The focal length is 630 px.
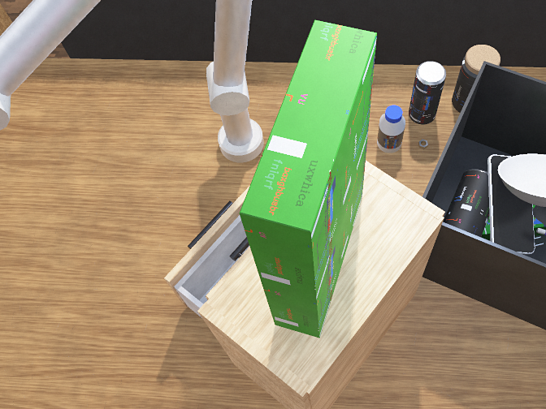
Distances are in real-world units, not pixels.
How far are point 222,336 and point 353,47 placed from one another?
423mm

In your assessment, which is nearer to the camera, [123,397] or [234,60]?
[234,60]

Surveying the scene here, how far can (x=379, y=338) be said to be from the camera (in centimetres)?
100.3

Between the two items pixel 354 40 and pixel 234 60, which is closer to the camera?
pixel 354 40

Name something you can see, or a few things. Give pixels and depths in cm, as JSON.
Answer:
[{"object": "can", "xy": [470, 203], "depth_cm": 100.3}, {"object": "bottle", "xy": [391, 130], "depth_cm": 111.7}, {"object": "box", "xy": [312, 176], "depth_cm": 47.0}]

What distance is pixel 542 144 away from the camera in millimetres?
1088

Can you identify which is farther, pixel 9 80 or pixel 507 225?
pixel 507 225

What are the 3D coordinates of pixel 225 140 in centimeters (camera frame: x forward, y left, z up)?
(118.5, 8.9, 12.0)

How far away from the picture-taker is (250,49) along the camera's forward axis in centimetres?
163.7

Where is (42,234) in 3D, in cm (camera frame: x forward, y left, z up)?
(117.1, 42.0, -5.6)

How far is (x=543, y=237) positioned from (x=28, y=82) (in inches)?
41.79

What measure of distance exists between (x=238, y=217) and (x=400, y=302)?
0.289m

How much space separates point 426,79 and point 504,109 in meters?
0.142

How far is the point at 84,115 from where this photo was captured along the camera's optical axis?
1.282 meters

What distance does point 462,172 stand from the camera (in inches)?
45.22

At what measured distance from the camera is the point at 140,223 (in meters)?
1.164

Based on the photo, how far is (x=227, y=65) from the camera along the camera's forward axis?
3.180 feet

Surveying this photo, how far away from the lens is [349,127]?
51.0 cm
